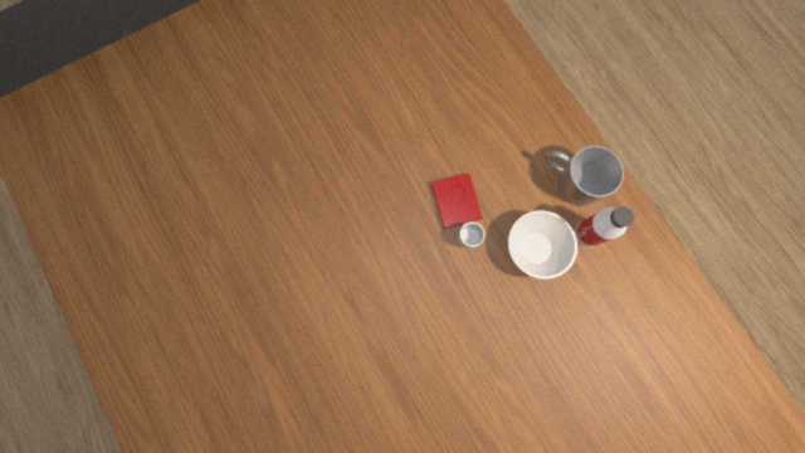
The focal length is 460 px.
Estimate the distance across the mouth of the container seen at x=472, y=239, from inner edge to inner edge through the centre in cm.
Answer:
3.8 cm
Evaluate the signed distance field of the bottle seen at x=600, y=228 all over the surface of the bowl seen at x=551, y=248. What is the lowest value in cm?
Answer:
1.7 cm
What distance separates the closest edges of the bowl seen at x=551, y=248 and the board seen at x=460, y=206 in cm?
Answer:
5.7 cm
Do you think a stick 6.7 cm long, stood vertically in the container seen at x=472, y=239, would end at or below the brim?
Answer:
No
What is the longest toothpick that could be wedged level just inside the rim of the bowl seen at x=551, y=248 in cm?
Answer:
10.4 cm
